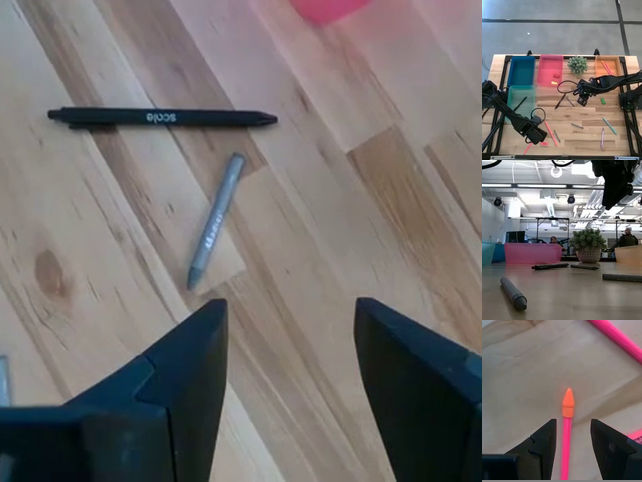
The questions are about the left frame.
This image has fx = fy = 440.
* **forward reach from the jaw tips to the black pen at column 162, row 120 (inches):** 7
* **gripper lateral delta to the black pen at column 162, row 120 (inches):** left by 3
